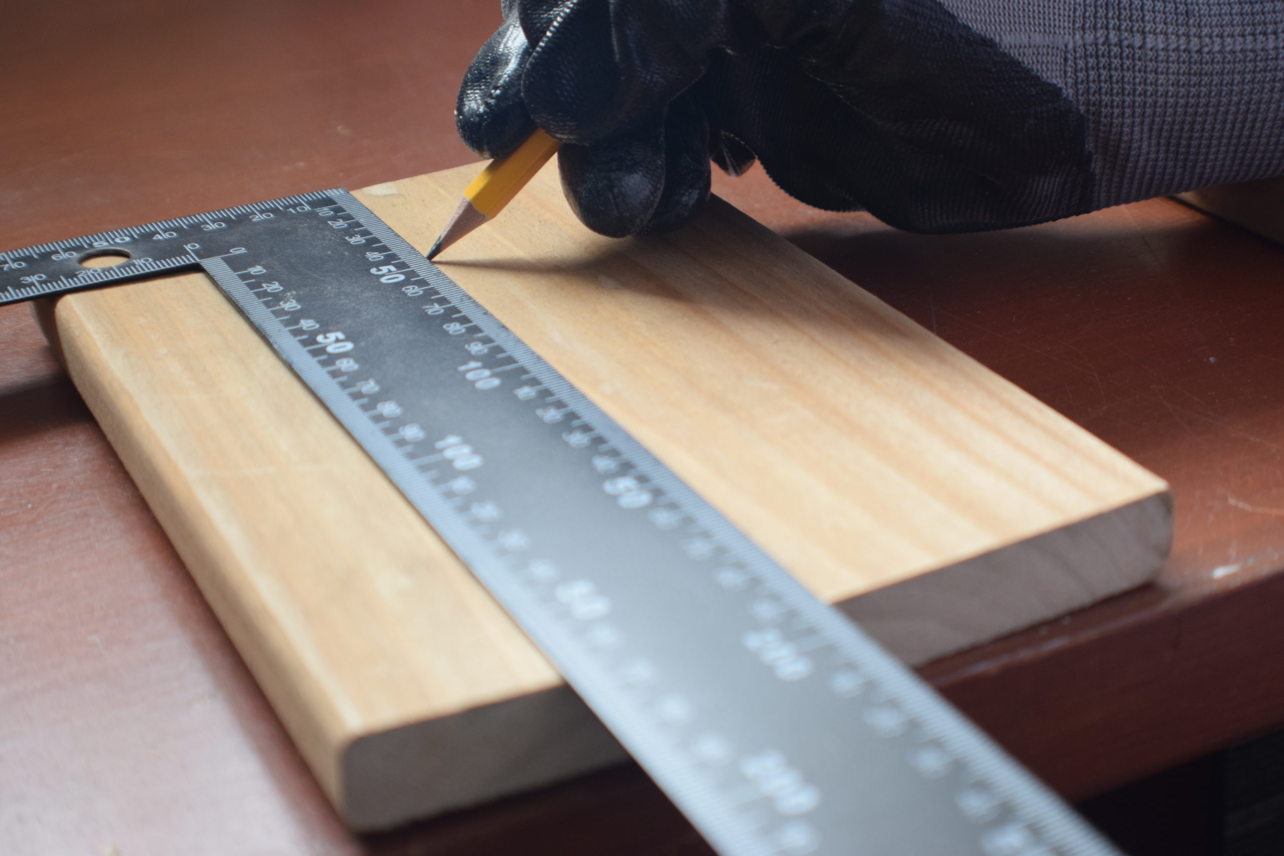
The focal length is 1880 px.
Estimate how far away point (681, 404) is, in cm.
30.7
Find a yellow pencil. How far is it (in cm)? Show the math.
Pixel: (496, 187)
Edge pixels: (428, 254), (549, 136)
Apparent span = sqrt((549 - 428)**2 + (254 - 136)**2) = 169 px
Actual span ~ 3.2 cm
Depth = focal length * actual span / apparent span = 1880 * 3.2 / 169 = 35.6 cm
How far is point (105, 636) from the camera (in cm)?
28.8
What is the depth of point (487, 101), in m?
0.350
